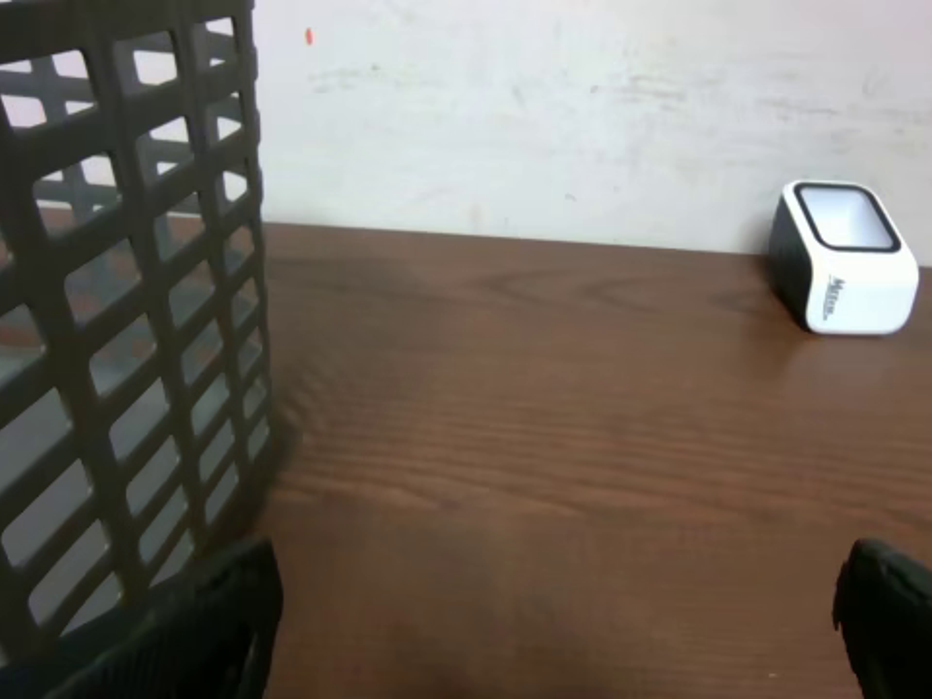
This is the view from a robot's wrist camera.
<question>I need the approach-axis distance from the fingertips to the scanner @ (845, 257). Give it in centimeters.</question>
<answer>38.2 centimeters</answer>
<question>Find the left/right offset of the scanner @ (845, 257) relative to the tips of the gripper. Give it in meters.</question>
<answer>right by 0.216 meters</answer>
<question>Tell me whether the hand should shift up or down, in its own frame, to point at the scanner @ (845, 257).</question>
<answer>down</answer>
